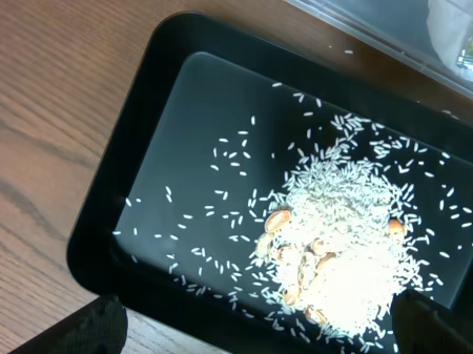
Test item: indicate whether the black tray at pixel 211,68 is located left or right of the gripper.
left

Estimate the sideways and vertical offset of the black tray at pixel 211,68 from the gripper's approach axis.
left 0.031 m, up 0.042 m

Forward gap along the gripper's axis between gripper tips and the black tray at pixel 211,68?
0.189 m

